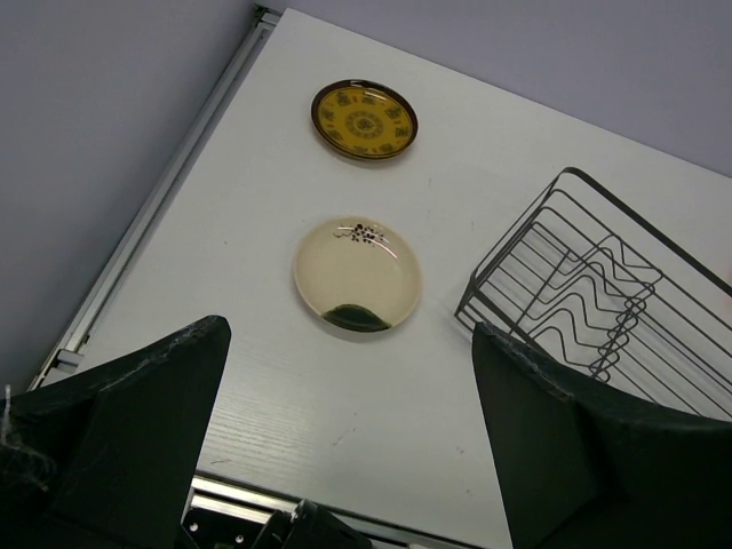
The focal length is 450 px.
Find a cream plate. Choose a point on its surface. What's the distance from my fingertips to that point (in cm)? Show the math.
Where the fingertips would meet: at (347, 329), depth ≈ 14.9 cm
Cream plate: at (357, 269), depth ≈ 53.7 cm
Forward = object depth - fingertip depth = 53.7 - 14.9 = 38.8 cm
Right of the fingertips ≈ -0.4 cm
Down from the fingertips ≈ -2.8 cm
Straight-line distance = √(forward² + right² + down²) = √(38.8² + (-0.4)² + (-2.8)²) = 38.9 cm
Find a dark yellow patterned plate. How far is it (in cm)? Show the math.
Position in the image: (361, 117)
Opposite edges: (312, 120), (416, 120)
Span in pixels = 416 - 312 = 104 px
Physical span ≈ 15.5 cm
Distance = focal length × physical span / span in pixels = 450 × 15.5 / 104 = 67.1 cm
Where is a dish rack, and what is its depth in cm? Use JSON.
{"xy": [565, 283], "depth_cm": 60.5}
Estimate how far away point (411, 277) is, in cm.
54.9
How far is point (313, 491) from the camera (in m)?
0.42
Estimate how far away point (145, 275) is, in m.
0.48
